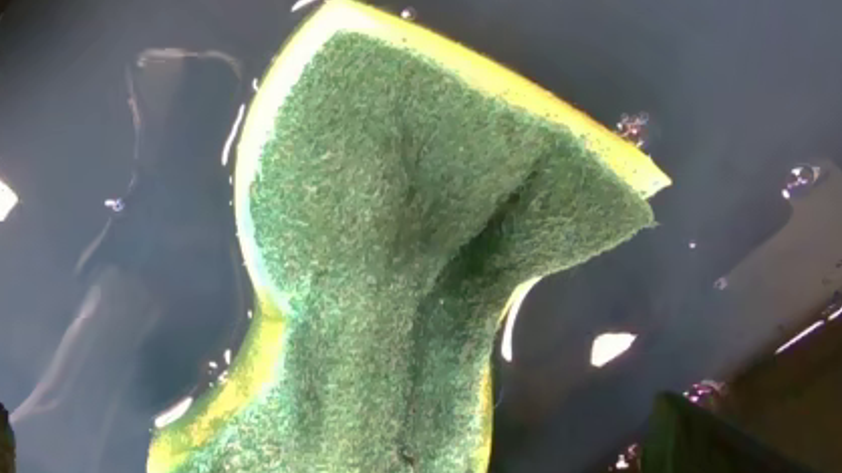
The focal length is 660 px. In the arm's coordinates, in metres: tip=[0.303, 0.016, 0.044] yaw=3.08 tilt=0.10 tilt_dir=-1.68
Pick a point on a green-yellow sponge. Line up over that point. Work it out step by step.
Green-yellow sponge: pixel (409, 278)
Going straight down, the gripper lands at: (320, 342)
Offset right in the image ≈ 0.015 m
Offset up in the image ≈ 0.012 m
Image right, in the arm's axes = (cos(yaw), sin(yaw)) = (cos(3.08), sin(3.08)) = (-0.998, 0.062)
Image up, in the arm's axes = (-sin(yaw), cos(yaw)) = (-0.062, -0.998)
Move = offset right · image right + offset up · image up = 0.015 · (-0.998, 0.062) + 0.012 · (-0.062, -0.998) = (-0.016, -0.011) m
Target = tip + move = (0.303, 0.016) + (-0.016, -0.011) = (0.287, 0.005) m
Distance to move = √((-0.016)² + (-0.011)²) = 0.019 m
Lined up already (within 0.02 m)? 0.019 < 0.02, so yes
